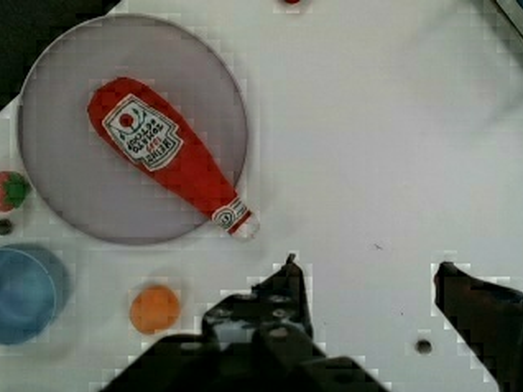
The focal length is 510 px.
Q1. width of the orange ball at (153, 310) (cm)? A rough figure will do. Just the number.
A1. 5

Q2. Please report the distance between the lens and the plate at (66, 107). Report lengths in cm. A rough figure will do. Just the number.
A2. 53

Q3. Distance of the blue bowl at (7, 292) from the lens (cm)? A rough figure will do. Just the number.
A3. 53

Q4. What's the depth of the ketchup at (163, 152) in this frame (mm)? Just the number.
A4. 487

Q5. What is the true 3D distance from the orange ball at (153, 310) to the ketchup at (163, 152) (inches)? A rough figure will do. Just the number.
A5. 6

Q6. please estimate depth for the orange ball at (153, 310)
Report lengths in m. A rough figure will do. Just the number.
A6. 0.52

